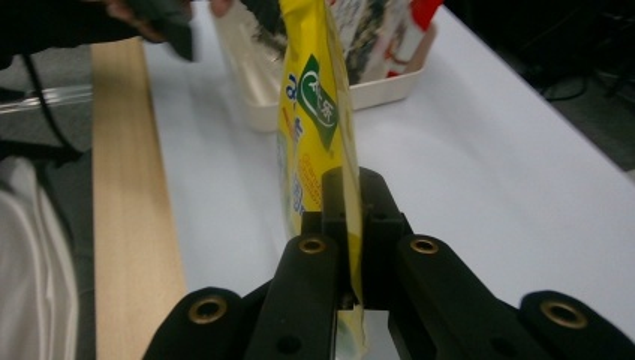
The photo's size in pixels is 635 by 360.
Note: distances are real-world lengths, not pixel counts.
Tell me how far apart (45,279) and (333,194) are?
31.4 centimetres

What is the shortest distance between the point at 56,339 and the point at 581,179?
21.45 inches

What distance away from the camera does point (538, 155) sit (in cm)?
38.9

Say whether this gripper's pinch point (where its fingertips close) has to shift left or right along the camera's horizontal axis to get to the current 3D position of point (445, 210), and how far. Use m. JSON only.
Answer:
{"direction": "right", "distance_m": 0.124}

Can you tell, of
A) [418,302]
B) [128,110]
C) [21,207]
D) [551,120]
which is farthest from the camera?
[551,120]

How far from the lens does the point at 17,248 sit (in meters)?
0.276

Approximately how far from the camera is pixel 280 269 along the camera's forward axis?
6.6 cm

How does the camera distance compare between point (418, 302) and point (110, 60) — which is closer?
point (418, 302)

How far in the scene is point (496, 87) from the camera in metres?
0.456

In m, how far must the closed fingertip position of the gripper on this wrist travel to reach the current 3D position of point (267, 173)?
0.237

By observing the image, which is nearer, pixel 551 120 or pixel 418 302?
pixel 418 302

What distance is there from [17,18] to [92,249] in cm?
21.7

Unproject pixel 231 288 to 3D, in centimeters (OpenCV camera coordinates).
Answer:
(-7.1, 9.1, 27.3)

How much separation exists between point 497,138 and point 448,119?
0.208 ft

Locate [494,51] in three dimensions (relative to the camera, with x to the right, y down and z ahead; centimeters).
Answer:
(84.0, -60.4, 151.5)

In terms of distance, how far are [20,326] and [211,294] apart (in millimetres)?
294

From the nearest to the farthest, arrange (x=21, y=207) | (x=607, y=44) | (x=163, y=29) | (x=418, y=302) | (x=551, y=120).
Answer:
(x=418, y=302) → (x=163, y=29) → (x=21, y=207) → (x=551, y=120) → (x=607, y=44)

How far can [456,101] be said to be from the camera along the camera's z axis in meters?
0.432

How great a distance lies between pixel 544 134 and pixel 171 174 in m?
0.448

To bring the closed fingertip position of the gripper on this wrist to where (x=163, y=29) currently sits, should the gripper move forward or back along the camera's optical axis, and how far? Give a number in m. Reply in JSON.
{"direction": "forward", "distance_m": 0.034}

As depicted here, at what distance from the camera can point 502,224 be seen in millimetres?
330

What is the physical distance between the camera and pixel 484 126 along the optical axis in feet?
1.343

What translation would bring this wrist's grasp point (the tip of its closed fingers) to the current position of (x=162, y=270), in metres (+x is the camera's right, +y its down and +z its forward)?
(-0.148, 0.073, 0.179)

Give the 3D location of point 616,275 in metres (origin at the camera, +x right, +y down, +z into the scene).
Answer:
(0.286, 0.090, 0.308)

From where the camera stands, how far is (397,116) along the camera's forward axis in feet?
1.331

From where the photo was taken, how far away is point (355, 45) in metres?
0.330
